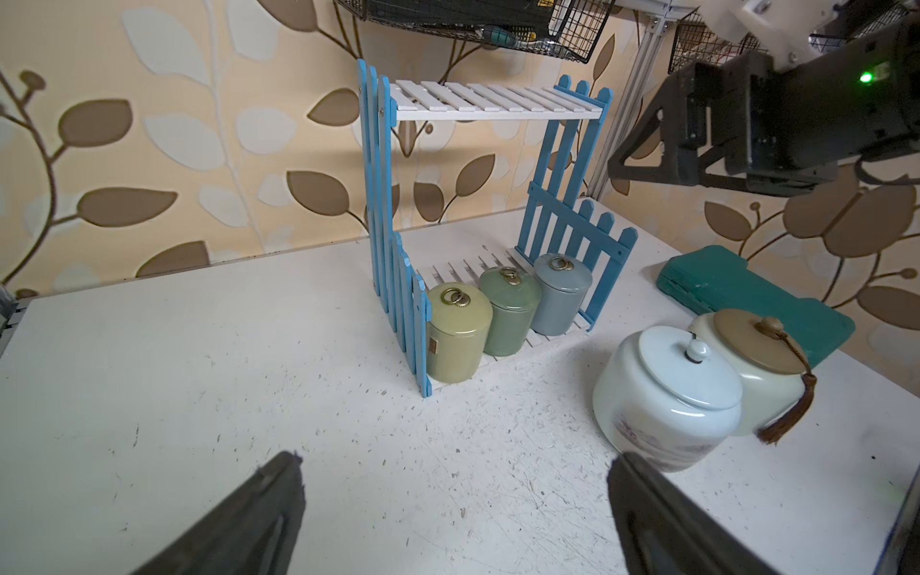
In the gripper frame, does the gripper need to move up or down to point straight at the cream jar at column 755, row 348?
Down.

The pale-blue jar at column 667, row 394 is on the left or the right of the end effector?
Right.

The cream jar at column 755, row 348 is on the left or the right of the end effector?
Right.

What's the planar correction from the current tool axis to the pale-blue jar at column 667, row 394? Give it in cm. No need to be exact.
Right 20 centimeters / down 14 centimeters.

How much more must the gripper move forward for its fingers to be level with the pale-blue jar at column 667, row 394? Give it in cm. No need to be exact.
Roughly 17 centimeters.

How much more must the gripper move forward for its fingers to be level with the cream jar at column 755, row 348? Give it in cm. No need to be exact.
Roughly 24 centimeters.

